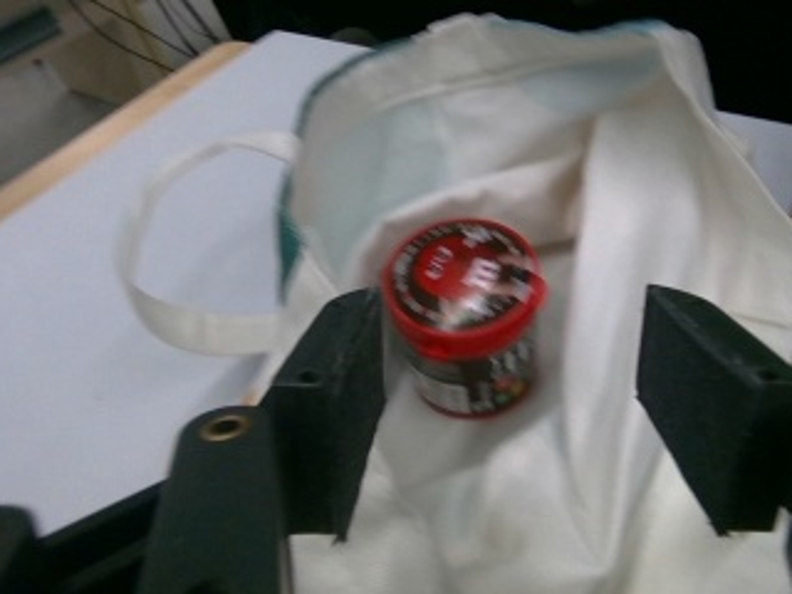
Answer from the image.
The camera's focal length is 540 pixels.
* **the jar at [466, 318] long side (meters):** 0.091
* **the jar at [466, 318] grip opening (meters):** 0.063
